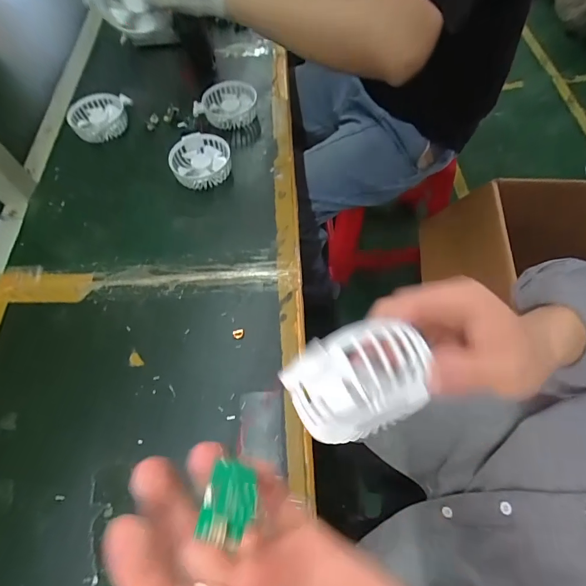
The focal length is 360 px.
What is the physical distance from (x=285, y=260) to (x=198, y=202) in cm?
16.8

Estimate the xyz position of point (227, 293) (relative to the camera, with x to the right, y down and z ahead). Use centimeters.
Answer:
(-8.4, 0.1, 45.8)

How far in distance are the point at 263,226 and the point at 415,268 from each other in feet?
2.553

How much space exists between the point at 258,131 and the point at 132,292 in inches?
13.30

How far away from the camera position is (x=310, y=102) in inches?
32.84

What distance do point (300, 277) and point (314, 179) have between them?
1.244 ft

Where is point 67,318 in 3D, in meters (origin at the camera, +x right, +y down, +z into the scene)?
(-0.279, 0.031, 0.447)

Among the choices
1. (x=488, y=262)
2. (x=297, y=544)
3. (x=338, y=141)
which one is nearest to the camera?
(x=297, y=544)

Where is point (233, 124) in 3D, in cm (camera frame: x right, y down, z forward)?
(-9.8, -27.7, 59.5)

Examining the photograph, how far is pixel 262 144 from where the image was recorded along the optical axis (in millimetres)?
586

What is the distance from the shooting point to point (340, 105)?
84.4 centimetres

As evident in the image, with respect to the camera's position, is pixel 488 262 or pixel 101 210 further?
pixel 488 262

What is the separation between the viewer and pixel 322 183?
0.778 meters

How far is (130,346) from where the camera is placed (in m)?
0.427

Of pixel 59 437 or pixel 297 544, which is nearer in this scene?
pixel 297 544

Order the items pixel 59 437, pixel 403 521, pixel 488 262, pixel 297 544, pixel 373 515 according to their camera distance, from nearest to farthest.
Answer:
pixel 297 544 → pixel 59 437 → pixel 403 521 → pixel 373 515 → pixel 488 262

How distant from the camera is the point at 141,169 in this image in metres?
0.565

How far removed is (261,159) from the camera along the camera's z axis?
1.883 ft

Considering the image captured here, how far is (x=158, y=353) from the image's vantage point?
1.387ft

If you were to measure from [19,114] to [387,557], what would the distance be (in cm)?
130.6

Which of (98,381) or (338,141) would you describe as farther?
(338,141)

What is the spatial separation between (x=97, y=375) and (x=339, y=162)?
23.61 inches

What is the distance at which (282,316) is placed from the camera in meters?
0.442
